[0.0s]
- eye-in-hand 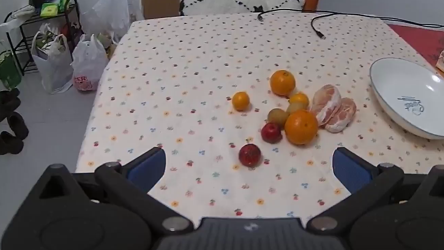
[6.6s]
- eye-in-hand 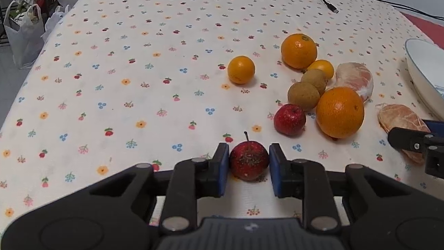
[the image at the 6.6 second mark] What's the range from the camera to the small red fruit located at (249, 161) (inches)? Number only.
5.7
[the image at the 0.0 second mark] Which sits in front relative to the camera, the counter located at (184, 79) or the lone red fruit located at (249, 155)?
lone red fruit
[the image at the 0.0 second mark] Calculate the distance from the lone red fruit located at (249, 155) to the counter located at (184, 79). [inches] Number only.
7.2
